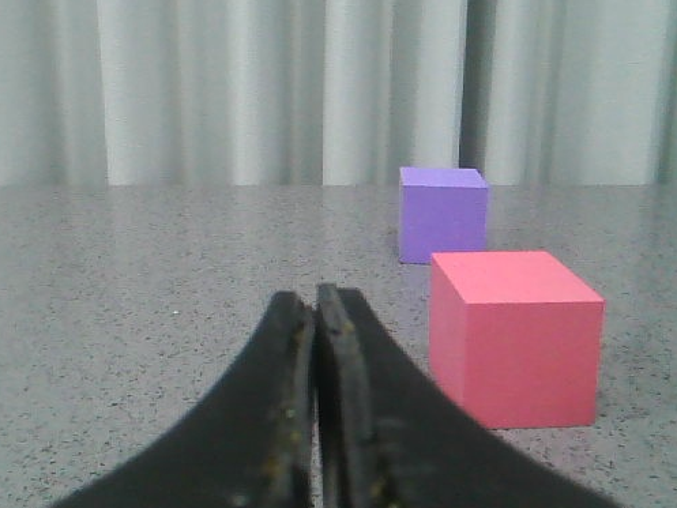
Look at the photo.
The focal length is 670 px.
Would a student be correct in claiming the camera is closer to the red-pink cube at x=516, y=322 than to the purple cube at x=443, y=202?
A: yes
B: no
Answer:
A
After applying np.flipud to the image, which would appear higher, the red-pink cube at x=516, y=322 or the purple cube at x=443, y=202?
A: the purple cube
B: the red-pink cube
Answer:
B
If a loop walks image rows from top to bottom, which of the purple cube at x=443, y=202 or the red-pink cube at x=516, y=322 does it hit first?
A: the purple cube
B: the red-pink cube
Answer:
A
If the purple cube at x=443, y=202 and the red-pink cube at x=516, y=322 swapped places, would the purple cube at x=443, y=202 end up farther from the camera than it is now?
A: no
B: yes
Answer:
A
